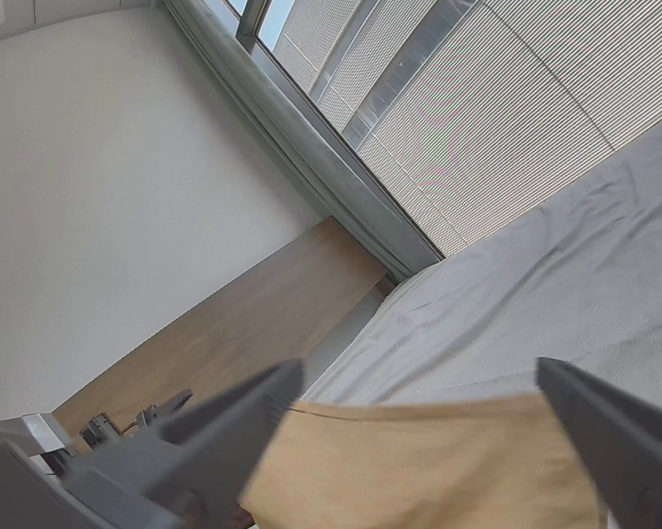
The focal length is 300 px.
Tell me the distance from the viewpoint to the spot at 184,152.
about 139.8 centimetres
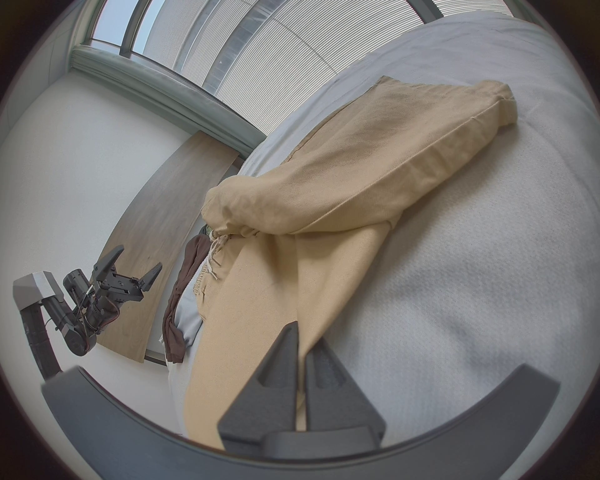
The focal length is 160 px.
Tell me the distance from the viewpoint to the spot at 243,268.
about 13.4 centimetres
